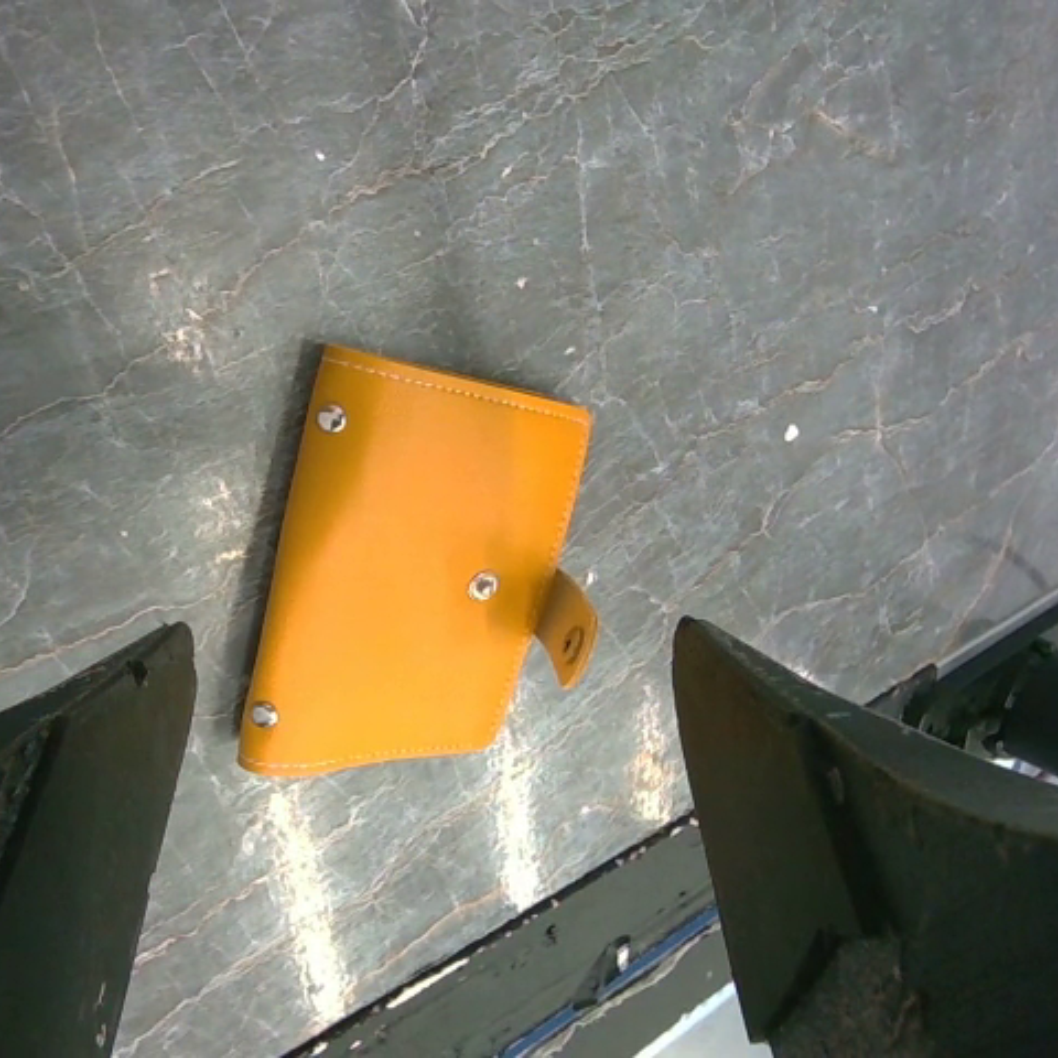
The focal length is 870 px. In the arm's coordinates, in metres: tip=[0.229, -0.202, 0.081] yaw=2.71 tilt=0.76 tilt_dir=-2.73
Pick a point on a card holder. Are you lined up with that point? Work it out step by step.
Card holder: at (417, 578)
Going straight down, the gripper lands at: (284, 541)
Offset right in the picture ≈ 0.034 m
Offset up in the picture ≈ -0.015 m
Picture right, in the arm's axes = (cos(yaw), sin(yaw)) = (cos(2.71), sin(2.71)) = (-0.908, 0.418)
Picture up, in the arm's axes = (-sin(yaw), cos(yaw)) = (-0.418, -0.908)
Move = offset right × picture right + offset up × picture up = 0.034 × (-0.908, 0.418) + (-0.015) × (-0.418, -0.908) = (-0.025, 0.028) m
Target = tip + move = (0.229, -0.202) + (-0.025, 0.028) = (0.204, -0.174) m
Length of the move = √((-0.025)² + 0.028²) = 0.038 m
Lined up (within 0.02 m)? 0.038 ≥ 0.02, so no
